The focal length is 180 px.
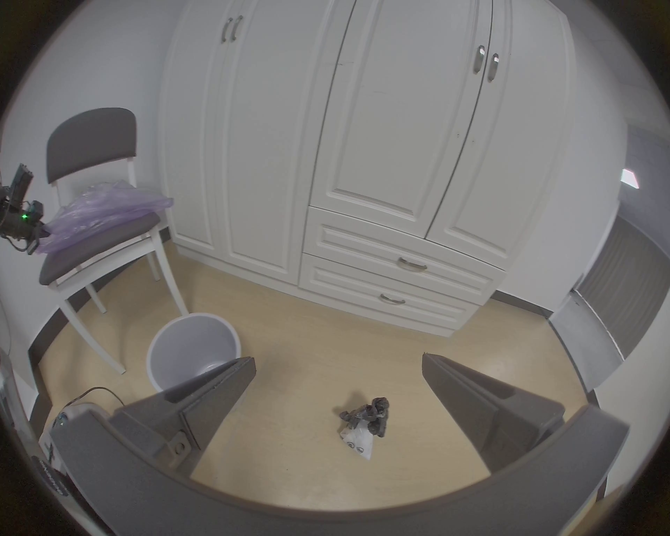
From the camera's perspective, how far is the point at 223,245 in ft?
2.45

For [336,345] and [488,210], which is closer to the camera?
[488,210]

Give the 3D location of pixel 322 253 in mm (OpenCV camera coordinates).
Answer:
(-47, -56, 668)

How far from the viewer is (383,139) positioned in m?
0.43

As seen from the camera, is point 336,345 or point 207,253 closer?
point 336,345

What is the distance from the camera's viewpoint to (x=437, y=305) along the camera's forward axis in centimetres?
70.0

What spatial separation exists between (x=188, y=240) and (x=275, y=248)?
20.93 inches

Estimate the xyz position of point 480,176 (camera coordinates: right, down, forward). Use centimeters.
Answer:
(43.6, -27.6, 41.6)

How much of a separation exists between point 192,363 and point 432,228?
869 millimetres

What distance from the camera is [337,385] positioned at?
0.55 meters

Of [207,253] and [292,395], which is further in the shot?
[207,253]

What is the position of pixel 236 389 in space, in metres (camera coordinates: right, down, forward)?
(-0.044, 0.053, 0.065)

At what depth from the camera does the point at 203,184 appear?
0.59 m

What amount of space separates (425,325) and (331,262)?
53.8 centimetres

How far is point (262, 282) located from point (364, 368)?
1.958 ft

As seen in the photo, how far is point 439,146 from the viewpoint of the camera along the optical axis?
1.330 ft

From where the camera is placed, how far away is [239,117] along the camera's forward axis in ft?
1.44

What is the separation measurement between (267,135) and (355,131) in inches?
10.74

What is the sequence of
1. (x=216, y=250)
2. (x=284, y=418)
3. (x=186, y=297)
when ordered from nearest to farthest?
(x=284, y=418), (x=186, y=297), (x=216, y=250)

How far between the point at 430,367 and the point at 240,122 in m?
0.74

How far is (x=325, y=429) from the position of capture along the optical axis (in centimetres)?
42.6

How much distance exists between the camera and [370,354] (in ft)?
2.22

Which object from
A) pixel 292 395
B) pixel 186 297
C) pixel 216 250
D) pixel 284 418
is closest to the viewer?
pixel 284 418
